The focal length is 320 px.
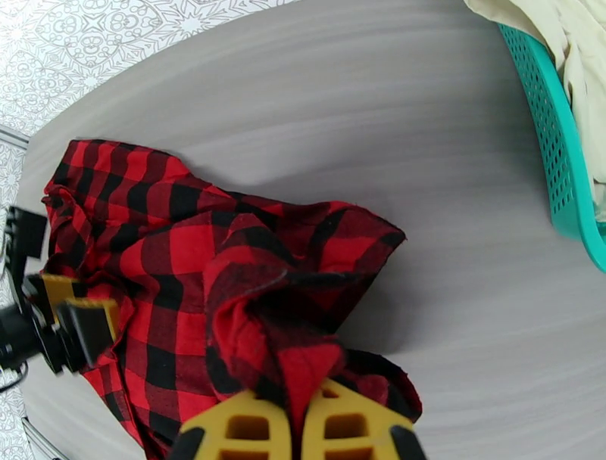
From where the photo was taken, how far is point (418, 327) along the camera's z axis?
226 millimetres

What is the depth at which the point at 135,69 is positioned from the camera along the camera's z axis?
389mm

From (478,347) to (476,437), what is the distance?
86mm

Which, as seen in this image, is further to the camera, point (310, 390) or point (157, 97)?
point (157, 97)

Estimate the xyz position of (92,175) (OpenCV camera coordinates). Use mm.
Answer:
(-290, -80, 364)

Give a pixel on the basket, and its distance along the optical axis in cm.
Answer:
[545, 129], 17.4 cm

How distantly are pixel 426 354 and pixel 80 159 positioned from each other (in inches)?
19.84

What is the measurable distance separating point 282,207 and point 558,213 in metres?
0.224

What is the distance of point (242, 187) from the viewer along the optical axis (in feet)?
0.955

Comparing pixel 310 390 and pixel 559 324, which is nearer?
pixel 310 390

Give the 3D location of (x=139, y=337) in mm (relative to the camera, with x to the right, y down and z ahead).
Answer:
(-164, 105, 279)

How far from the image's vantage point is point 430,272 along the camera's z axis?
0.230 metres

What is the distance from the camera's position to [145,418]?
0.855 feet

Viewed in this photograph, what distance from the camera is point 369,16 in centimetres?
28.0

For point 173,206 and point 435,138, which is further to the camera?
point 173,206

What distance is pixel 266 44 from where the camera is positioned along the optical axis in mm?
314

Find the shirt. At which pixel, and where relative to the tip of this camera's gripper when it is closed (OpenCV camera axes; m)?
(196, 257), offset (-0.090, -0.029, 0.167)

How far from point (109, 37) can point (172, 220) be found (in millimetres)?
335

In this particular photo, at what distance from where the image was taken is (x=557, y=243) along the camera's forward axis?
195 mm
